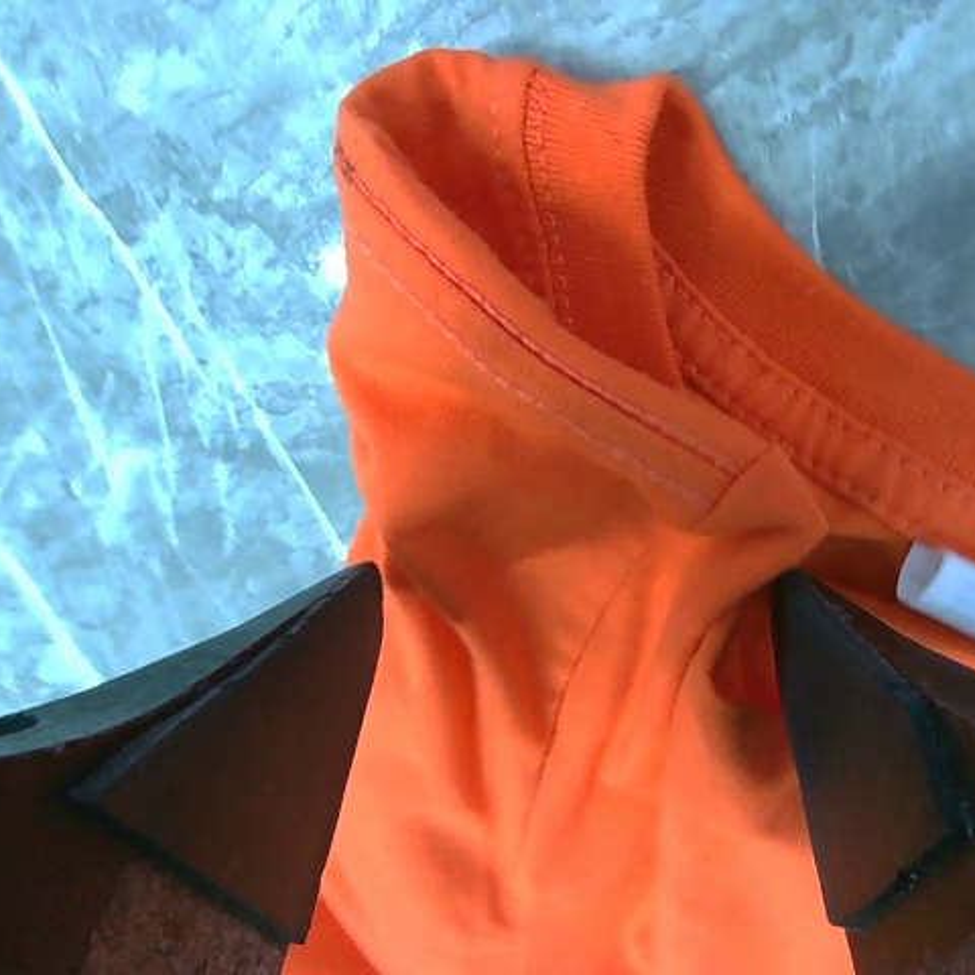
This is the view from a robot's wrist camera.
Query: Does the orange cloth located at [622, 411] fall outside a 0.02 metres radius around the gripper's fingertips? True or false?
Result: true
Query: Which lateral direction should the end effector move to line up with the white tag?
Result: right
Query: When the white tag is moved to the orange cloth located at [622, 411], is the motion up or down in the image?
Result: up
